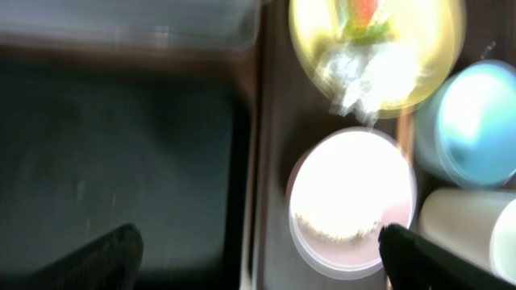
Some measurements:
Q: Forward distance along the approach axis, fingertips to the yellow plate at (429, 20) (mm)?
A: 243
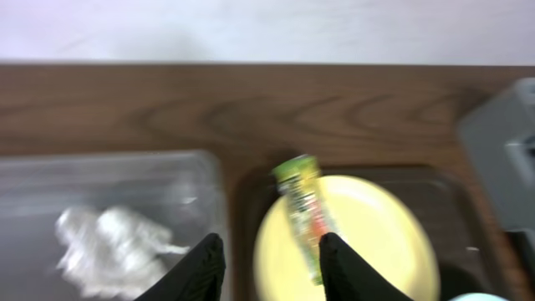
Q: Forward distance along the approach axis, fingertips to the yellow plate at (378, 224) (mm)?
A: 173
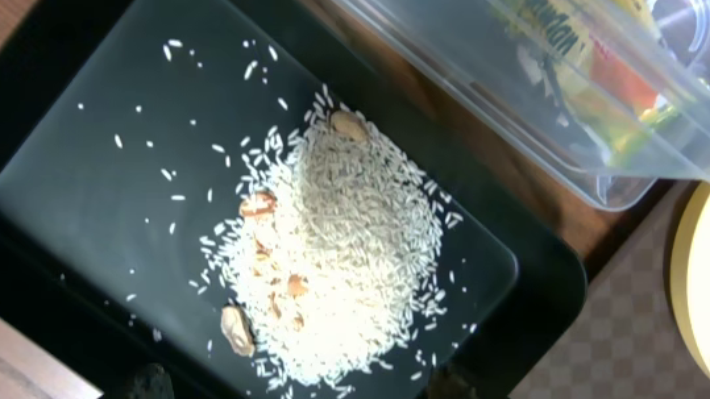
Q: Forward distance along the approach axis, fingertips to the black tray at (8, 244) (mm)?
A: 123
